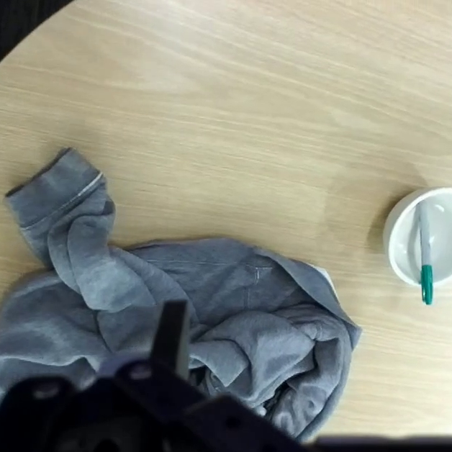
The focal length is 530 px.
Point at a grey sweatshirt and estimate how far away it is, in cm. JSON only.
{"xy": [275, 333], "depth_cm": 64.0}
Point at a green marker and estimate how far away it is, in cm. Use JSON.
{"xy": [419, 209], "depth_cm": 68.3}
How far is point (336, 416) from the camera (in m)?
0.812
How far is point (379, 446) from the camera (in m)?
0.096
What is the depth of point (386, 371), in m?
0.803
